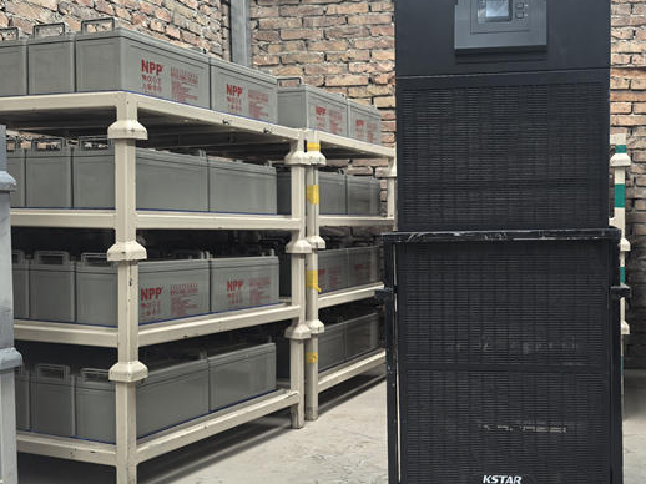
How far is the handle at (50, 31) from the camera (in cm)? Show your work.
Endpoints: (33, 31), (67, 28)
True size ≈ 9.8 cm
Size in the image = √((67 − 33)² + (31 − 28)²) = 34 px
Focal length ≈ 780 px
Depth = focal length × true size ÷ size in the image = 780 × 9.8 ÷ 34 = 224.8 cm
